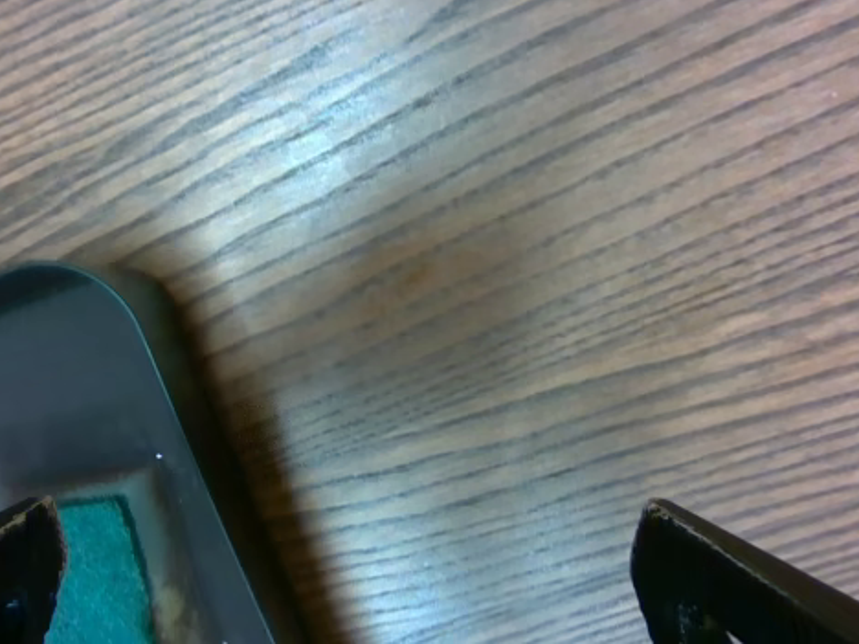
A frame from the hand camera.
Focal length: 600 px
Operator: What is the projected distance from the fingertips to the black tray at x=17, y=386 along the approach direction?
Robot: Around 9.7 centimeters
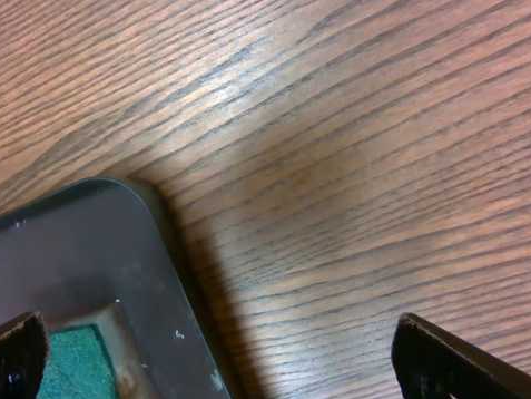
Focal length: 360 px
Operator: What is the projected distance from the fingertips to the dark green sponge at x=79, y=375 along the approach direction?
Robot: Around 6.8 centimeters
